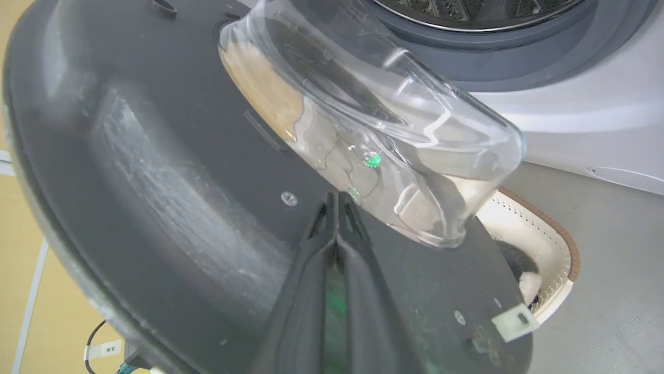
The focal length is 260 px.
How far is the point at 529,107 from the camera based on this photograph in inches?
12.95

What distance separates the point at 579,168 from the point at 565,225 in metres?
0.118

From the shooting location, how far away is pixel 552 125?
0.334 meters

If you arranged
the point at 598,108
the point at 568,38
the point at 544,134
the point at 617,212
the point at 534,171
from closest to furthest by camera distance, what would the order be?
the point at 568,38 → the point at 598,108 → the point at 544,134 → the point at 617,212 → the point at 534,171

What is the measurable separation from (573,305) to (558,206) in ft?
0.614

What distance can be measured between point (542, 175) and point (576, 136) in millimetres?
222

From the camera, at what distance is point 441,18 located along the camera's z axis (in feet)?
1.308

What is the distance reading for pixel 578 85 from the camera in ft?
0.837

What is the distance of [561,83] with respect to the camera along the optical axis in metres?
0.266

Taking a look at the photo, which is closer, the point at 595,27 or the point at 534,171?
the point at 595,27

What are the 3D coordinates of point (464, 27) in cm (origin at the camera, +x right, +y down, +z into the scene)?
(18.8, -22.1, 35.4)

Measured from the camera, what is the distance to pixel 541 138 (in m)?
0.386

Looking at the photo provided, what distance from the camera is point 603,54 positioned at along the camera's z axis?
206mm

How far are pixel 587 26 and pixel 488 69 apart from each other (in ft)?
0.398

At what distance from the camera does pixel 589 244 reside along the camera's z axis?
1.497ft

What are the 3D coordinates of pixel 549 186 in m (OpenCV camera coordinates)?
(0.450, 0.005, 0.514)

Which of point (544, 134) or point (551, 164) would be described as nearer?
point (544, 134)

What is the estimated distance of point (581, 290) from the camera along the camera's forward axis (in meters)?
0.452

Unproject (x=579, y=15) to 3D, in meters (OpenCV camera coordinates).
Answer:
(0.201, -0.137, 0.194)

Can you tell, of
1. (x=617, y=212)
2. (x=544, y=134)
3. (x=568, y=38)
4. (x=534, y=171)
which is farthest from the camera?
(x=534, y=171)

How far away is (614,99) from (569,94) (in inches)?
1.60

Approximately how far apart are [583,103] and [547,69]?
0.067m
